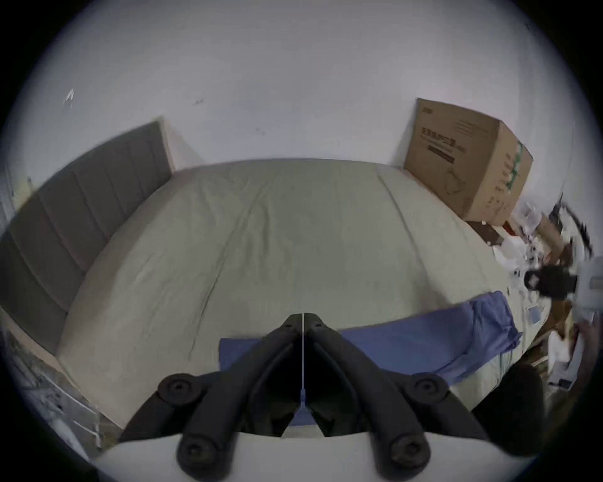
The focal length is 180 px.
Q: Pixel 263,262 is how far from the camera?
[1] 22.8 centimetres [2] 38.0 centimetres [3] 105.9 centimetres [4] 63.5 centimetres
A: 2
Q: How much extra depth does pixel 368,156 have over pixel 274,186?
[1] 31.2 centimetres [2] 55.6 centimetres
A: 1
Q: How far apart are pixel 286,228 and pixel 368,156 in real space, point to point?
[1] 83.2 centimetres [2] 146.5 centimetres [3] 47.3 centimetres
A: 1
